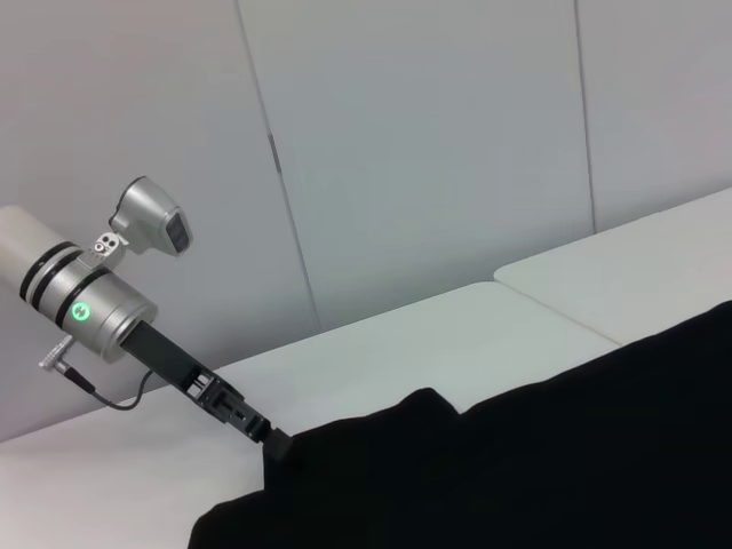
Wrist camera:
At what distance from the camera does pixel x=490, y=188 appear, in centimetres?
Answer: 86.1 centimetres or so.
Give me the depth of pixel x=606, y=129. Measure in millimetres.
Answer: I'd say 875 millimetres.
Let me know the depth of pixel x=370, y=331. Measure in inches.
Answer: Estimated at 29.9 inches.
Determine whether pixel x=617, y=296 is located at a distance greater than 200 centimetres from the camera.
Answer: No.
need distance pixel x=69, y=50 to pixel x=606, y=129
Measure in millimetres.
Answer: About 622 millimetres.
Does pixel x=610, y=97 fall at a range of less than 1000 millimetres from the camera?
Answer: Yes.
